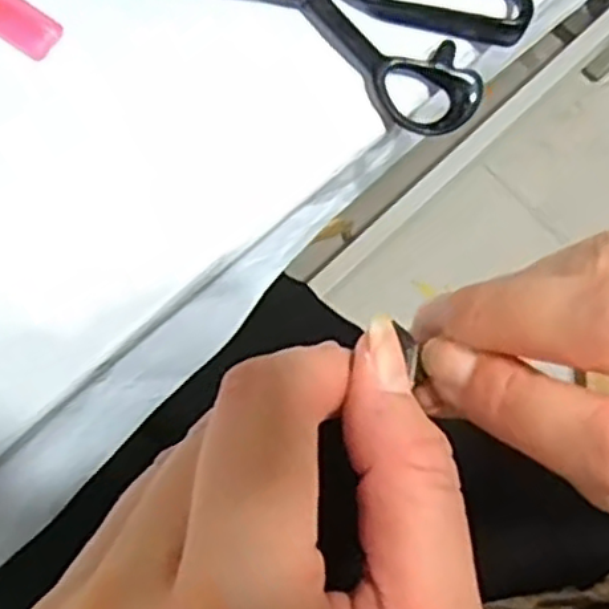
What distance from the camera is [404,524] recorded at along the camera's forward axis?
5.89 inches

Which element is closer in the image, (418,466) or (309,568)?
(309,568)

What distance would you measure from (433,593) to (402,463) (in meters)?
0.024

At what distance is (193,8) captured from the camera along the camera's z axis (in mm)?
435

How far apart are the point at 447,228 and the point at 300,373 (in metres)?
1.092

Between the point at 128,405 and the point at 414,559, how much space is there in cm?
31.8

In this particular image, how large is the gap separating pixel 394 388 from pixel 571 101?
3.869 feet

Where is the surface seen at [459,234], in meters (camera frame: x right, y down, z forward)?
(0.221, -0.100, 1.210)

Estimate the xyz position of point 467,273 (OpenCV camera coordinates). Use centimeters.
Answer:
(23.5, -4.3, 121.7)

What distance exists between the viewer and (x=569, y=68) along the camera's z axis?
121.5cm

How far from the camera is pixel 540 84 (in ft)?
4.044

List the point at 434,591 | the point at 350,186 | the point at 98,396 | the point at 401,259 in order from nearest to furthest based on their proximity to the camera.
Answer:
the point at 434,591 → the point at 98,396 → the point at 350,186 → the point at 401,259

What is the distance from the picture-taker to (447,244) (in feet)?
3.975

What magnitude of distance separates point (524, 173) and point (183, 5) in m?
0.878

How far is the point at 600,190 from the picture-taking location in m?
1.256

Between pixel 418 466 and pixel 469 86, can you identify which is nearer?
pixel 418 466

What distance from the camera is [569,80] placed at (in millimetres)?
1227

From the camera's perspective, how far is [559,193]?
123.9 centimetres

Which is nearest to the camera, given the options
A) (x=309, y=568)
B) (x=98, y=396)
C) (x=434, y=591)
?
(x=309, y=568)

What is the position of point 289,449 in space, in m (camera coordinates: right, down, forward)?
(-0.002, 0.023, 0.130)

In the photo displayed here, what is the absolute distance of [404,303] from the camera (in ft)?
4.016

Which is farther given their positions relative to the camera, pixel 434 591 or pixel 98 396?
pixel 98 396

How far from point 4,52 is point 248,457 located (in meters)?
0.371
